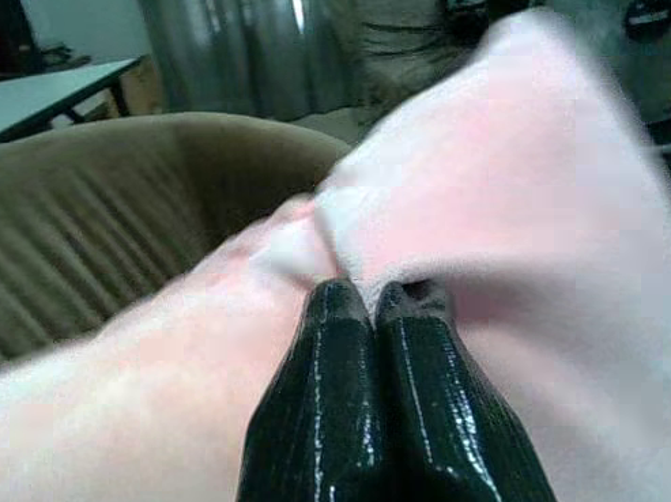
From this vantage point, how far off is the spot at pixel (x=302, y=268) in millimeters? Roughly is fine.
~114 mm
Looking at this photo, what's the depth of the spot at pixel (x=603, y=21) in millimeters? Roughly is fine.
~1148 mm
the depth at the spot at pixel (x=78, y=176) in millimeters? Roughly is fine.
~733 mm
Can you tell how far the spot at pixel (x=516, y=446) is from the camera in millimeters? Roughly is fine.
~62 mm
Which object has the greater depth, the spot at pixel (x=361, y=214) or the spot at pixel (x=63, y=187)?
the spot at pixel (x=63, y=187)
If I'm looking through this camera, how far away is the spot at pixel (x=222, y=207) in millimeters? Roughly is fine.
~810 mm
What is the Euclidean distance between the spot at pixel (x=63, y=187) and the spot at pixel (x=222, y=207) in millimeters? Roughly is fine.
~213 mm
